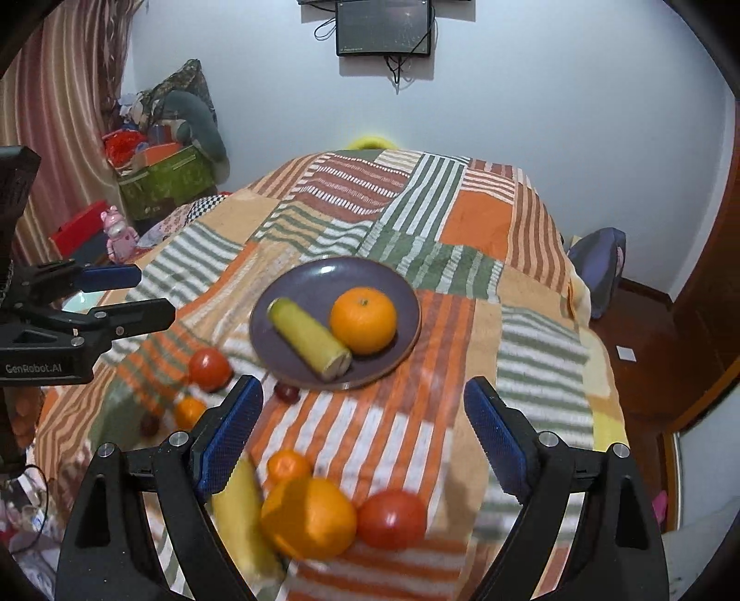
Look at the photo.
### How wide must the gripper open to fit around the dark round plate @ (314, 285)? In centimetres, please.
Roughly 19 centimetres

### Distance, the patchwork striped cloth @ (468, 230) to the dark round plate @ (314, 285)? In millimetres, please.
Roughly 271 millimetres

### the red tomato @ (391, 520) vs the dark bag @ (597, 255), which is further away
The dark bag

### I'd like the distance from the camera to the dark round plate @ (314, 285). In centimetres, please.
Roughly 36 centimetres

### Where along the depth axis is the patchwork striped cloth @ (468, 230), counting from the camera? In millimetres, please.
Roughly 442 millimetres

